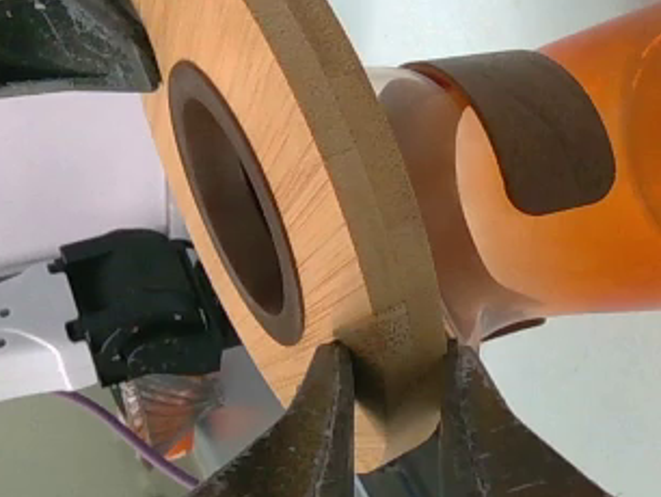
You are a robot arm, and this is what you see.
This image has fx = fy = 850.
(1) I'd like to know the distance between point (288, 394) and point (562, 234). In m, please.
Solution: roughly 0.071 metres
(2) Who is nearer to the camera, point (651, 318) or point (646, 238)?
Solution: point (646, 238)
(3) how much further back is point (288, 394) compared to point (370, 145)
In m, please.
Solution: roughly 0.069 metres
